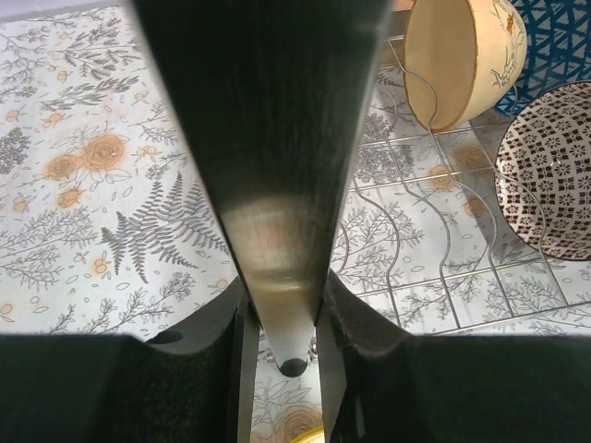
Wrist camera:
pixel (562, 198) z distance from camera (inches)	11.4
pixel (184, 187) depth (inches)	13.2
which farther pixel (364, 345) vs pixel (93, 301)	pixel (93, 301)
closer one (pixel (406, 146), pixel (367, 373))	pixel (367, 373)
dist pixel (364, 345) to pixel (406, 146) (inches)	12.5
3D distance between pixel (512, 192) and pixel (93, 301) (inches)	14.3
